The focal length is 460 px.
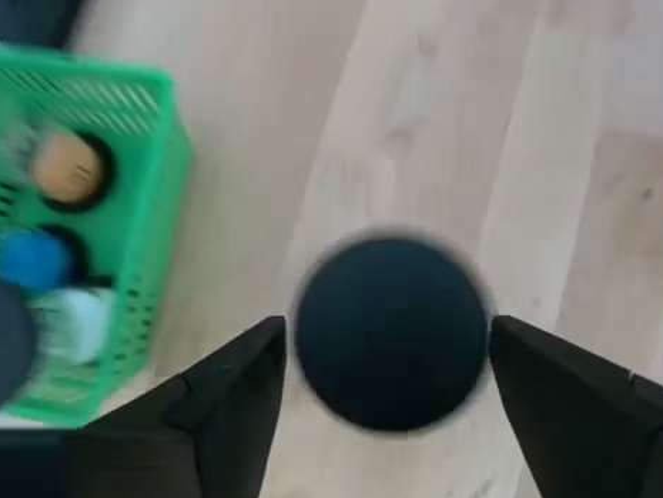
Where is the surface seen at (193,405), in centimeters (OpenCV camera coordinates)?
(-1.9, 2.2, 6.4)

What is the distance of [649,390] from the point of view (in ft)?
0.220

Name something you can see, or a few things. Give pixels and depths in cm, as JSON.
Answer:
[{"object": "green bin", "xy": [147, 174], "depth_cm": 18.3}, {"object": "black round roll", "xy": [389, 331], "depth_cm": 9.7}]

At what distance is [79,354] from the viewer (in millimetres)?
182

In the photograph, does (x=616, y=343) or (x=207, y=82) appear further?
(x=207, y=82)

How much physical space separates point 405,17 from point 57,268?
212 mm

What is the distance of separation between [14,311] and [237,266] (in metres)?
0.109

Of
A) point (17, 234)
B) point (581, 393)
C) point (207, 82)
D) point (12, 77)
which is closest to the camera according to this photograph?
point (581, 393)

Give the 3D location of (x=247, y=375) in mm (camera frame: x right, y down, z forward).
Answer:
(-14, 21, 77)

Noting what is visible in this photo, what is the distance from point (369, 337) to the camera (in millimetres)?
97

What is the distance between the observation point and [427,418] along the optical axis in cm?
9.5

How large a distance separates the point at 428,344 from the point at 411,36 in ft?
0.641

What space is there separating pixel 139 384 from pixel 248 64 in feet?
0.569

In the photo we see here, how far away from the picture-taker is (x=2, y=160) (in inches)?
8.36

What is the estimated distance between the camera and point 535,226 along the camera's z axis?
0.724ft

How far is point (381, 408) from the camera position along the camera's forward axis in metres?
0.096

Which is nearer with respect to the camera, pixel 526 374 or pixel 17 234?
pixel 526 374

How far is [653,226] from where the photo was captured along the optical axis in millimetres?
215
